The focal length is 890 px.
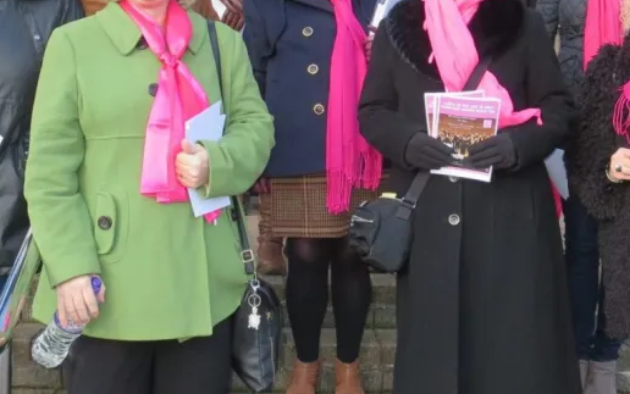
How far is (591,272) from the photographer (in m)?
3.43

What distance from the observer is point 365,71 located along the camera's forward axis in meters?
3.20

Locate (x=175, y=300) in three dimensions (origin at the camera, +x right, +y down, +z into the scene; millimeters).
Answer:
(-375, 276, 2405)

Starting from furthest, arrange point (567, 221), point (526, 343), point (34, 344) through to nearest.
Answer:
point (567, 221) > point (526, 343) > point (34, 344)

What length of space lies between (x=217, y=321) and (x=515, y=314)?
37.4 inches

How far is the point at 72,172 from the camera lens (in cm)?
241

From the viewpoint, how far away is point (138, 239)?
2413 mm

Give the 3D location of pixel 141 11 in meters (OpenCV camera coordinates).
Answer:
(-0.50, -0.53, 2.50)

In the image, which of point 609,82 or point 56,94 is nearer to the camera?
point 56,94

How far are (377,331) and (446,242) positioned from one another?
121cm

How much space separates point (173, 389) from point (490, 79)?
135 centimetres

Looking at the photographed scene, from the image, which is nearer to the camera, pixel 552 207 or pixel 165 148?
pixel 165 148

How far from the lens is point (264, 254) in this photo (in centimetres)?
411

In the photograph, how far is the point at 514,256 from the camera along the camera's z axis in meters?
2.83

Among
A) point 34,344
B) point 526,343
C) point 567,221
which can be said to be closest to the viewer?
point 34,344

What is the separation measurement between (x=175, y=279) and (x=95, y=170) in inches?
14.6

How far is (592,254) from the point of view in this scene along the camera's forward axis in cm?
341

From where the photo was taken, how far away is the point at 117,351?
247 cm

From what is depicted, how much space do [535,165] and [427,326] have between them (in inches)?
24.6

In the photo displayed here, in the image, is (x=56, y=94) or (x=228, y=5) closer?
(x=56, y=94)

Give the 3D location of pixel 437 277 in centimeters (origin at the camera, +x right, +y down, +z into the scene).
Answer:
(39, 25, 283)

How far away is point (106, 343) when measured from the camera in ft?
8.11

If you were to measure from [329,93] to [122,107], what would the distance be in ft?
3.09
